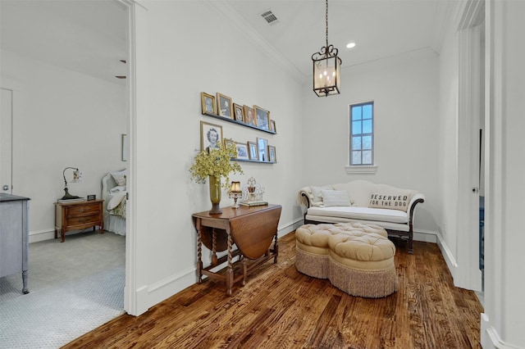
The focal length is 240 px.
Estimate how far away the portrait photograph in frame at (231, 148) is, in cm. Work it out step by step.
Edge pixels: (229, 138), (233, 160)
Physical span ≈ 24.3 cm
Span in pixels = √((233 − 229)² + (160 − 138)²) = 22 px
Distance = focal length × physical span ÷ span in pixels = 240 × 24.3 ÷ 22 = 265.1 cm
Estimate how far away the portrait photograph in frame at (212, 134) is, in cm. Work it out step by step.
Edge pixels: (203, 121), (203, 150)
Physical span ≈ 29.4 cm
Span in pixels = 150 − 121 = 29 px
Distance = focal length × physical span ÷ span in pixels = 240 × 29.4 ÷ 29 = 243.3 cm
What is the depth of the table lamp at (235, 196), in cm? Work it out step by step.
Edge pixels: (235, 181), (235, 208)
Physical span ≈ 27.9 cm
Span in pixels = 208 − 181 = 27 px
Distance = focal length × physical span ÷ span in pixels = 240 × 27.9 ÷ 27 = 248.0 cm
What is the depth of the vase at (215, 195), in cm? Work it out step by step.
Edge pixels: (214, 175), (215, 214)
Physical span ≈ 36.1 cm
Span in pixels = √((215 − 214)² + (214 − 175)²) = 39 px
Distance = focal length × physical span ÷ span in pixels = 240 × 36.1 ÷ 39 = 222.2 cm
